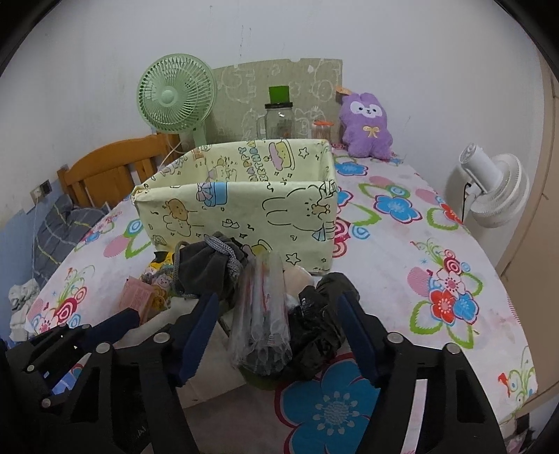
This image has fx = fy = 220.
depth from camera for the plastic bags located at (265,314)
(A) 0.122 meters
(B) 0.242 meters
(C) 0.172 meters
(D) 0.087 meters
(A)
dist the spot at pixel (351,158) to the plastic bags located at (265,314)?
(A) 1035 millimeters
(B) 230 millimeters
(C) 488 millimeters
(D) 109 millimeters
(C)
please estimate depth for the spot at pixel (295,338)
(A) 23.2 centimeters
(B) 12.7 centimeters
(B)
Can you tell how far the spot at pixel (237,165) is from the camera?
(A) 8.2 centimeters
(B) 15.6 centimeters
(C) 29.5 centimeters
(C)
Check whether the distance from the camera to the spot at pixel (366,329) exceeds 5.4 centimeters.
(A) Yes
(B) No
(A)
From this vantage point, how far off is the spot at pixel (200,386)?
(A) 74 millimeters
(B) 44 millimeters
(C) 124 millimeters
(C)
